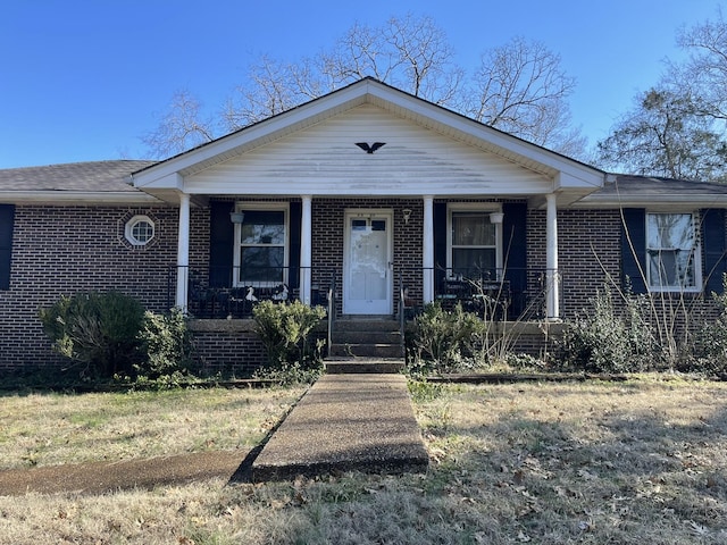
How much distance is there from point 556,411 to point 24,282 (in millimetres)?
9896

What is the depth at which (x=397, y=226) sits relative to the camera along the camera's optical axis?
10.3m

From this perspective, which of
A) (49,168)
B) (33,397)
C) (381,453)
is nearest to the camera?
(381,453)

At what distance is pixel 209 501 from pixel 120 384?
5.23 m

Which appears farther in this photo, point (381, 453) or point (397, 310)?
point (397, 310)

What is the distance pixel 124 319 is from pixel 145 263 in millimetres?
2304

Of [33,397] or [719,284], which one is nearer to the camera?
[33,397]

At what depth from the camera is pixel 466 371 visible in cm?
778

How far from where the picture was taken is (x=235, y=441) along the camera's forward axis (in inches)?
184

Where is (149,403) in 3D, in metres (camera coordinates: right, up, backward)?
(-2.85, -1.74, -6.56)

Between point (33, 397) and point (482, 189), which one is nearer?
point (33, 397)

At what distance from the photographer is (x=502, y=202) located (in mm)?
10266

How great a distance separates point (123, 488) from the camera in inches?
147

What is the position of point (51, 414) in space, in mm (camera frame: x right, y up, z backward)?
(-3840, -1755, -6078)

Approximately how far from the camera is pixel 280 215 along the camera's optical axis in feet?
34.3

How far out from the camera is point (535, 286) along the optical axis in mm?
9852

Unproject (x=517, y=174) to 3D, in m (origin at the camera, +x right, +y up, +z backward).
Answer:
(2.84, 1.81, -9.12)

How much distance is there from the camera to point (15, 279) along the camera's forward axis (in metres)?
9.73

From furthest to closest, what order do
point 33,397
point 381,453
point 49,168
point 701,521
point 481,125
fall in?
point 49,168 > point 481,125 > point 33,397 > point 381,453 > point 701,521

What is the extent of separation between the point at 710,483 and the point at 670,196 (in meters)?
7.71

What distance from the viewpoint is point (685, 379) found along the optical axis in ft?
25.0

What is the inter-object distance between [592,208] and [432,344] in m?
4.70

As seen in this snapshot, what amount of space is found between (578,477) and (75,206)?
33.0 ft
